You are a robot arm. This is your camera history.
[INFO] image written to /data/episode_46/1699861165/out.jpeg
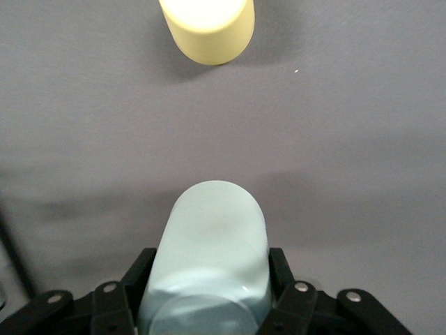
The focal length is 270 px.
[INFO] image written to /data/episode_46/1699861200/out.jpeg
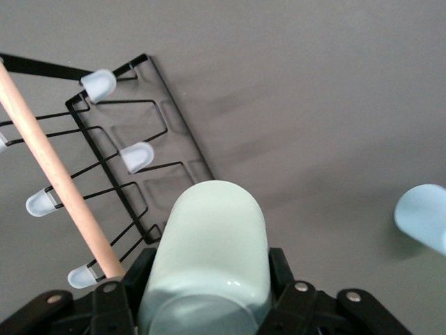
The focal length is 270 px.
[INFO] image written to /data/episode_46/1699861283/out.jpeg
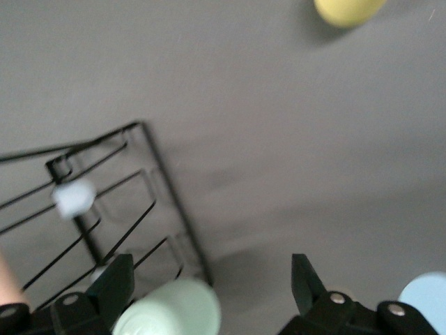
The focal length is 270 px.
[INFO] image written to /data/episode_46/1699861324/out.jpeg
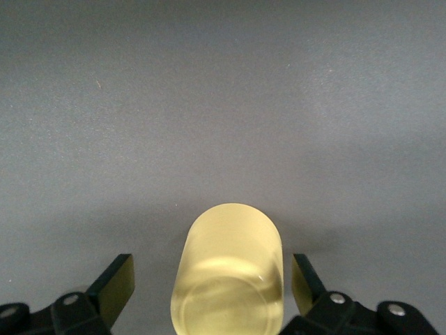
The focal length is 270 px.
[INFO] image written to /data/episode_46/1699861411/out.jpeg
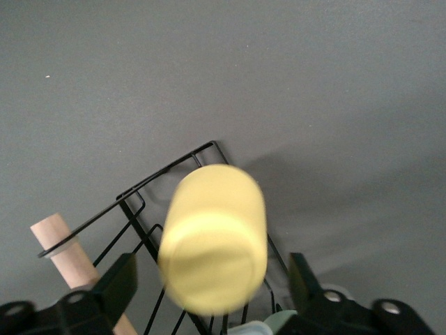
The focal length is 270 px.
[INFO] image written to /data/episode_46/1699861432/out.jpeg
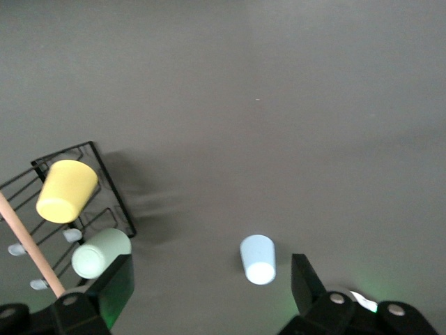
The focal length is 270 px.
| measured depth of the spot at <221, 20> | 45.0 centimeters |
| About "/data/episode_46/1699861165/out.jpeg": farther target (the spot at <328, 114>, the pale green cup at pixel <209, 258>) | the spot at <328, 114> |
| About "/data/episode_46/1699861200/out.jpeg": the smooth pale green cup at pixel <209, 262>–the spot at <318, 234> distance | 30.7 centimeters |
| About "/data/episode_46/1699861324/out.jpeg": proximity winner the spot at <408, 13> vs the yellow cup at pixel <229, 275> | the yellow cup at pixel <229, 275> |
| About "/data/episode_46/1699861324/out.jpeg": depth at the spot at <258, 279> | 12.7 centimeters |
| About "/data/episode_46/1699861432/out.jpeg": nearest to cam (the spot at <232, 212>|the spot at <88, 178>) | the spot at <88, 178> |
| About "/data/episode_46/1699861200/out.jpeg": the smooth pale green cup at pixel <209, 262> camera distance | 11.5 centimeters |
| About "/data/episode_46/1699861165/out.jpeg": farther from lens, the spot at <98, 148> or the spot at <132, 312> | the spot at <98, 148> |
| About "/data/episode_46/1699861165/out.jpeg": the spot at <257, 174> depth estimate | 27.4 centimeters |
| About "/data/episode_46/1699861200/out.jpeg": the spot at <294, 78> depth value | 34.0 centimeters |
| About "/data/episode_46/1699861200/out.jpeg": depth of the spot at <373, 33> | 32.2 centimeters |
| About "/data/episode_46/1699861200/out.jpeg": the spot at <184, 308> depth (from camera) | 11.0 centimeters |
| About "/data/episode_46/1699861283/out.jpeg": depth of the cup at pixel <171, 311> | 20.3 centimeters |
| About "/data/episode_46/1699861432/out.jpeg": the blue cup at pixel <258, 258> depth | 54.4 centimeters |
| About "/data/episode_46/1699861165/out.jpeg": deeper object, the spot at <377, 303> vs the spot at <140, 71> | the spot at <140, 71> |
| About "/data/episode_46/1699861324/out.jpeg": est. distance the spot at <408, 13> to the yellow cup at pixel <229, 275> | 21.9 centimeters |
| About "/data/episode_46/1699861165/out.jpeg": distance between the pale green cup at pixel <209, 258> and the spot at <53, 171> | 23.0 centimeters |
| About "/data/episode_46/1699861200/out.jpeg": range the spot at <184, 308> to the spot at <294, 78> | 30.5 centimeters |
